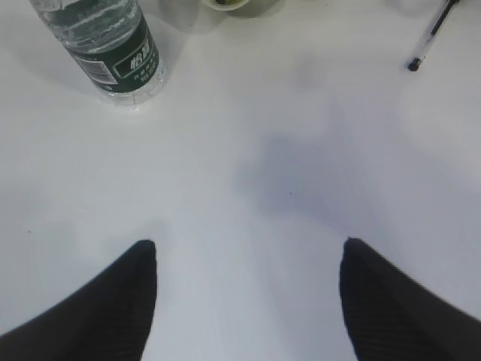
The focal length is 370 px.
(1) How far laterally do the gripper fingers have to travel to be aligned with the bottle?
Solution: Left 0.087 m.
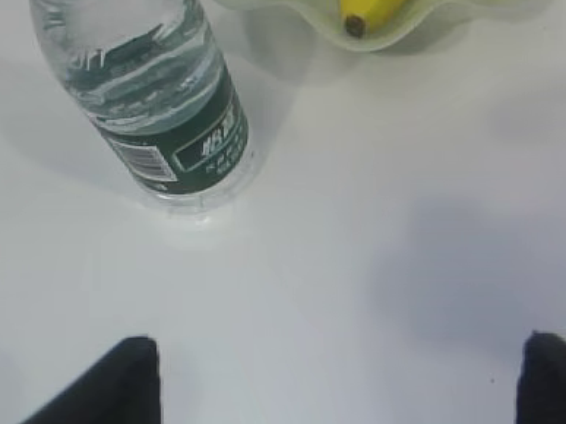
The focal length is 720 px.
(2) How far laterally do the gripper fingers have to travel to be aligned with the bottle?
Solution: Left 0.069 m.
